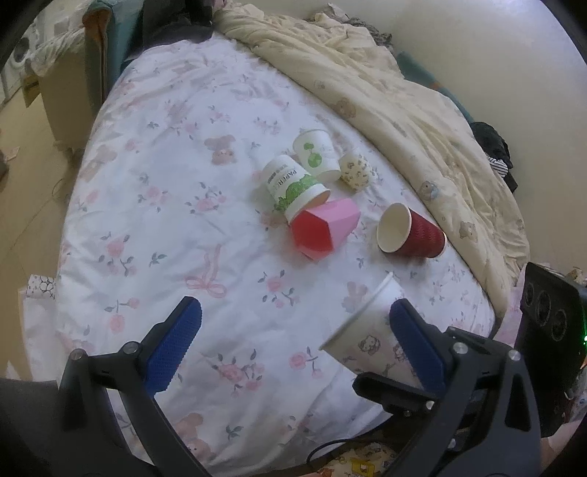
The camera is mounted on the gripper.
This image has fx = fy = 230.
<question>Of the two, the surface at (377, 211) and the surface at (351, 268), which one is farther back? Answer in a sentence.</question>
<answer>That's the surface at (377, 211).</answer>
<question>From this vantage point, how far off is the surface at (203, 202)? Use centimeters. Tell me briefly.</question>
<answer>27.4 cm.</answer>
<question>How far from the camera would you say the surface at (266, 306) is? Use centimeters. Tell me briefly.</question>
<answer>Depth: 25.4 cm.</answer>
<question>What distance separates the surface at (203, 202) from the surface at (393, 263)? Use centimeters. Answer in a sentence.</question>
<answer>My estimate is 32.1 cm.</answer>
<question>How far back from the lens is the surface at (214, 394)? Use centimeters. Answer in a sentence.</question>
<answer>The depth is 17.6 cm.</answer>
